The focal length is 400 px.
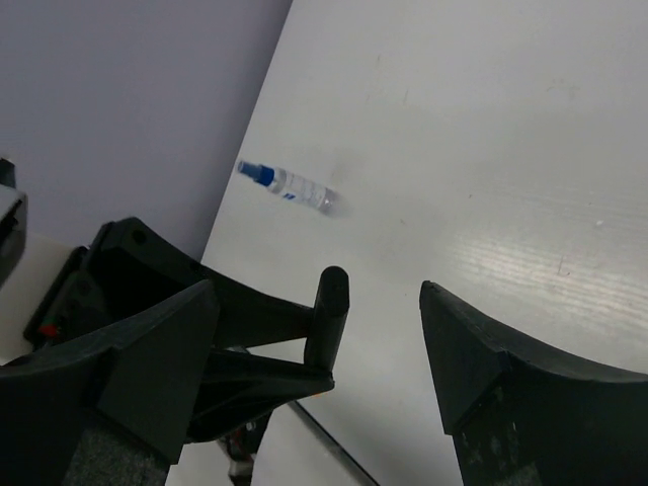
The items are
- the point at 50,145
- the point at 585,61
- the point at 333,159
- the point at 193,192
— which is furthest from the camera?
the point at 193,192

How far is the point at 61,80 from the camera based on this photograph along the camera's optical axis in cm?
60.0

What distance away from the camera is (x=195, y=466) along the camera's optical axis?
1.960 ft

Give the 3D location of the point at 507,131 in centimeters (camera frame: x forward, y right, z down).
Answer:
(35.3, 15.6, -9.7)

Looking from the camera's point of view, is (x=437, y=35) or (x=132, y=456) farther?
(x=437, y=35)

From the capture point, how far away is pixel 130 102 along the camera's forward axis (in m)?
0.661

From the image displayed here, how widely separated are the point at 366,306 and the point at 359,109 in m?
0.253

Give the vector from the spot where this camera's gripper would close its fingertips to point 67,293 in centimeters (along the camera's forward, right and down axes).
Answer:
(1.1, -10.3, 0.3)

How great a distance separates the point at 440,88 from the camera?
16.56 inches

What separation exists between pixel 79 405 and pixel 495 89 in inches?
15.75

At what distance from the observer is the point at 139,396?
0.091 meters

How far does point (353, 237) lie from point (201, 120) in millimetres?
441

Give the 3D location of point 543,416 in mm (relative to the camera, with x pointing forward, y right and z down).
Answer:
(61, 33, 28)

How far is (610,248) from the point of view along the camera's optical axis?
0.275 m

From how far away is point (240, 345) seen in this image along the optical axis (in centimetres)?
19.8

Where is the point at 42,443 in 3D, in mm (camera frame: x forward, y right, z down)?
(63, -47, 33)

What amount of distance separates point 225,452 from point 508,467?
57.2 centimetres

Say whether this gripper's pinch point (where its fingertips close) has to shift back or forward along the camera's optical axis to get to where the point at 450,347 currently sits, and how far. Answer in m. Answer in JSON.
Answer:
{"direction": "back", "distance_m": 0.038}

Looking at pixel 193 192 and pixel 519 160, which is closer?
pixel 519 160

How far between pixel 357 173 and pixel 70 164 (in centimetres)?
47.7

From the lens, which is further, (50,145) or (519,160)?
(50,145)

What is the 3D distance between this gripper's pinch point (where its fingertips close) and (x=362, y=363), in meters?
0.286

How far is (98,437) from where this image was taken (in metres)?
0.075

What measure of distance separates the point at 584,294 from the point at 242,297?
9.35 inches

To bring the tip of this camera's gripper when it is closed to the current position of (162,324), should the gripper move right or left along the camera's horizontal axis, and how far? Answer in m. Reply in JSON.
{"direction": "left", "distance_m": 0.038}

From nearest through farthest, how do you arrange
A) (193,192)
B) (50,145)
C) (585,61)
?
1. (585,61)
2. (50,145)
3. (193,192)

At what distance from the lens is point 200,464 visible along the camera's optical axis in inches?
23.12
